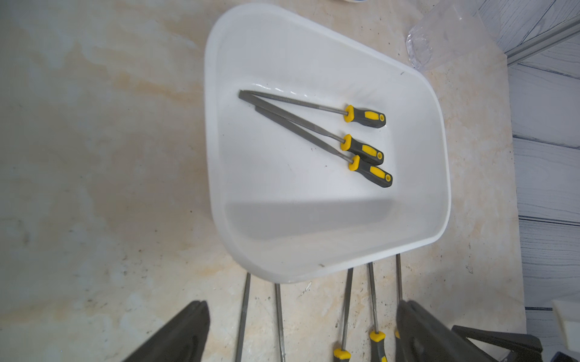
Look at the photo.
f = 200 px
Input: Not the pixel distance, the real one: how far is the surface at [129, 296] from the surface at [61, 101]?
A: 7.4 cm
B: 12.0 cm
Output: B
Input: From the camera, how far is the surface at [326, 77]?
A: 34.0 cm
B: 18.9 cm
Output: B
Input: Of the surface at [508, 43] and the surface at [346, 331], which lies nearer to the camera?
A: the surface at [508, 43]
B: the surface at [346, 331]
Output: B
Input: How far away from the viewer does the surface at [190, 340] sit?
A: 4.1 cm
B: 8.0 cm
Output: B
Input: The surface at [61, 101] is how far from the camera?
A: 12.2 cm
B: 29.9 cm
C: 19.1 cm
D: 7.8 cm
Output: A
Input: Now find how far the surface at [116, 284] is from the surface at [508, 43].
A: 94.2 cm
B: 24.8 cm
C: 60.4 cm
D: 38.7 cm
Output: A
